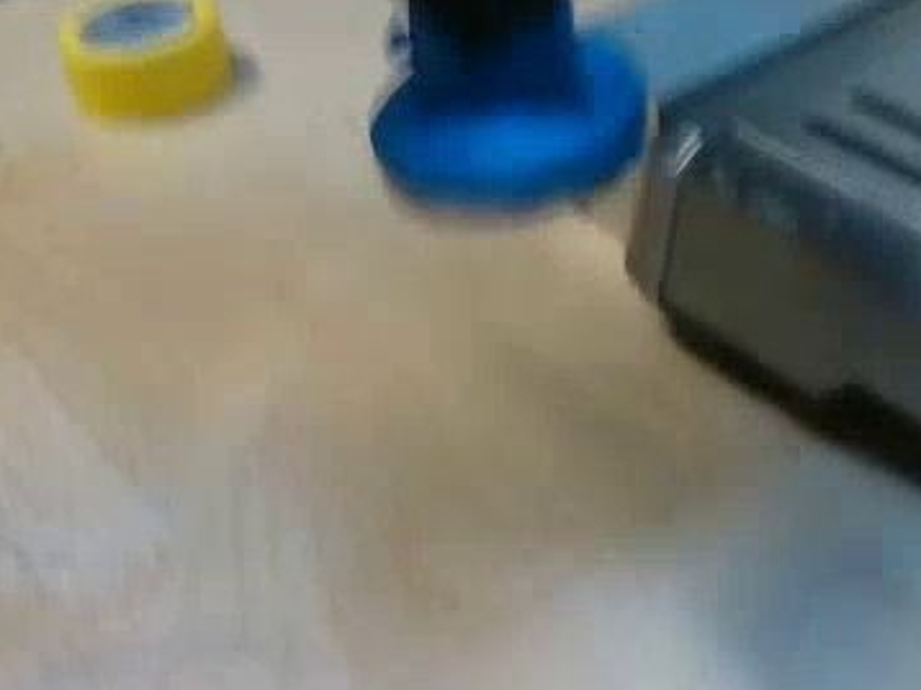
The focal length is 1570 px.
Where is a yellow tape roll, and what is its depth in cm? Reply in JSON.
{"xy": [147, 52], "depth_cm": 52.9}
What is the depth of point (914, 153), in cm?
36.7
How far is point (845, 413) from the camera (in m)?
0.389
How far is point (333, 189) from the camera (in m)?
0.500
